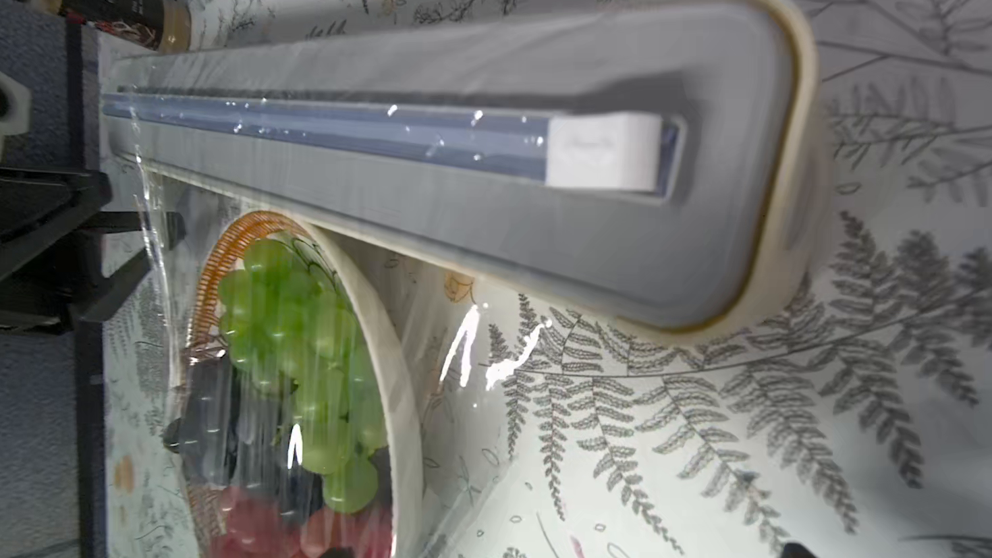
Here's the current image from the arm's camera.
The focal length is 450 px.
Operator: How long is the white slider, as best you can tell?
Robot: I'd guess 2.0 centimeters.
